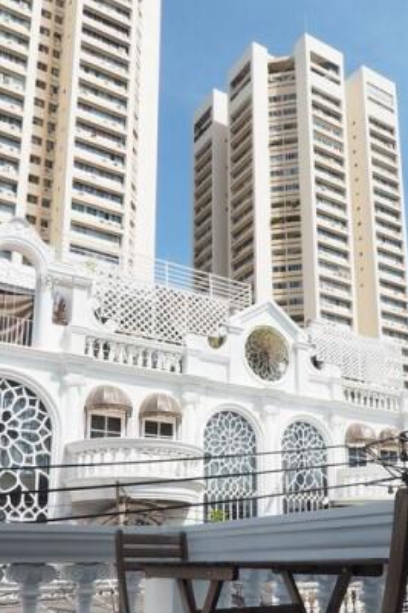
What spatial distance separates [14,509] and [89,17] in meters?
39.8

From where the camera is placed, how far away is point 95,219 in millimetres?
39536

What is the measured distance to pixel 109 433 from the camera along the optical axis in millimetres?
15403

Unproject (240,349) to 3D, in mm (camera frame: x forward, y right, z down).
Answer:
(18059, 1184, 1416)

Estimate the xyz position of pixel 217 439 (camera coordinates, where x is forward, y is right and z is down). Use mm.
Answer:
(16499, 414, 3968)

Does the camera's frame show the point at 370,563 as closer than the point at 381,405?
Yes

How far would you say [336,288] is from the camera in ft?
158

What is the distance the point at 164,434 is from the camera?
16.2 metres

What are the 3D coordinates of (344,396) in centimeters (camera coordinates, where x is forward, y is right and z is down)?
(1961, 498, 321)

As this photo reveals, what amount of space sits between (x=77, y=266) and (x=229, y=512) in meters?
8.38

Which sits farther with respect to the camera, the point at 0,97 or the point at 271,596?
the point at 0,97

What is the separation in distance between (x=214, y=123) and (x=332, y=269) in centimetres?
2025

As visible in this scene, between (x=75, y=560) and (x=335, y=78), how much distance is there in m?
57.9

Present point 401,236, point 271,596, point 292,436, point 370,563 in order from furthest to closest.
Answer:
point 401,236 → point 292,436 → point 271,596 → point 370,563

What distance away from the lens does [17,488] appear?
529 inches

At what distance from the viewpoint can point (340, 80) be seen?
55.2 meters

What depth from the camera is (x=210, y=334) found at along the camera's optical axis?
18515 millimetres

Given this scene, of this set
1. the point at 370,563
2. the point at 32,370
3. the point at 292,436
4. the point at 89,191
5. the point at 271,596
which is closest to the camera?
the point at 370,563

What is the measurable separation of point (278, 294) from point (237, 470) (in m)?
33.8

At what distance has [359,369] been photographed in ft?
70.8

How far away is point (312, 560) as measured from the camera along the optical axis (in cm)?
196

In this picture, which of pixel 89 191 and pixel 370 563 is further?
pixel 89 191

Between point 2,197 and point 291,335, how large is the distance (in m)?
25.1
